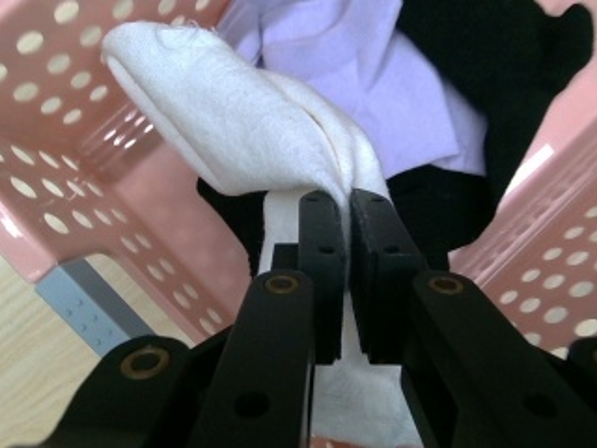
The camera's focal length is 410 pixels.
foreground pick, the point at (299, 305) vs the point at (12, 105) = point at (299, 305)
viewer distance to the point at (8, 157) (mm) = 137
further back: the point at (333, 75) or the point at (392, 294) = point at (333, 75)
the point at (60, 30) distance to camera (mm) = 136
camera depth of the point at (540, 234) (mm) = 207
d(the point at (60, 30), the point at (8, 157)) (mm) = 45
